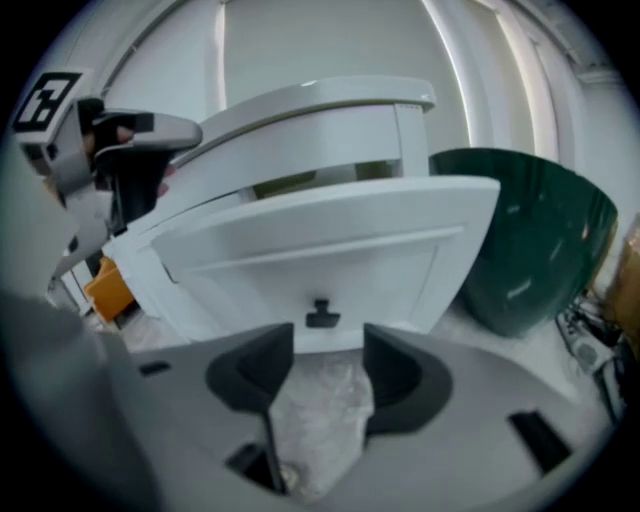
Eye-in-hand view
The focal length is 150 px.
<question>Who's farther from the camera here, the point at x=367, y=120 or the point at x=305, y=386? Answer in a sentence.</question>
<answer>That's the point at x=305, y=386.</answer>
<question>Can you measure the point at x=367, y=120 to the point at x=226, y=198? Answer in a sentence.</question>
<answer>I'd say 29.9 centimeters.</answer>
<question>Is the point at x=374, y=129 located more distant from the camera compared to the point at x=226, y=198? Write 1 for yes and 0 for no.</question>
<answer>0</answer>
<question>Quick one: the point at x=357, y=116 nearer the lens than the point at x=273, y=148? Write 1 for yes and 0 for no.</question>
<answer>1</answer>
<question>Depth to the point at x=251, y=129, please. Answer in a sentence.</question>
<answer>The point at x=251, y=129 sits about 20.4 centimeters away.</answer>
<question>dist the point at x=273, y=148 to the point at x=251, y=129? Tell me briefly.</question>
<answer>Around 5.7 centimeters.</answer>
